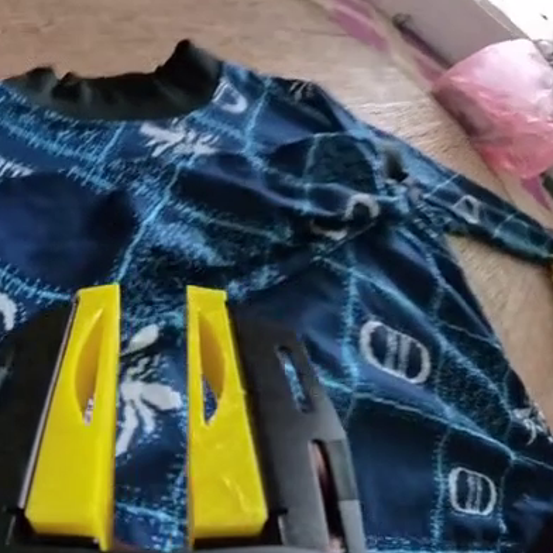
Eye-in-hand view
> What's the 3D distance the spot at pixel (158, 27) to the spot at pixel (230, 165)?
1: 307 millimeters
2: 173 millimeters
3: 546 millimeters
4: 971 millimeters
1: 307 millimeters
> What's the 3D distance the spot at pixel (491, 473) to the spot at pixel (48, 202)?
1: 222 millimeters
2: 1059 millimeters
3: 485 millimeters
3: 485 millimeters
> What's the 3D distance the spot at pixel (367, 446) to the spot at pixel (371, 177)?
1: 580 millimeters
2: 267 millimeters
2: 267 millimeters
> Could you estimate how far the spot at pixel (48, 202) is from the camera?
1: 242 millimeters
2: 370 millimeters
1: 242 millimeters
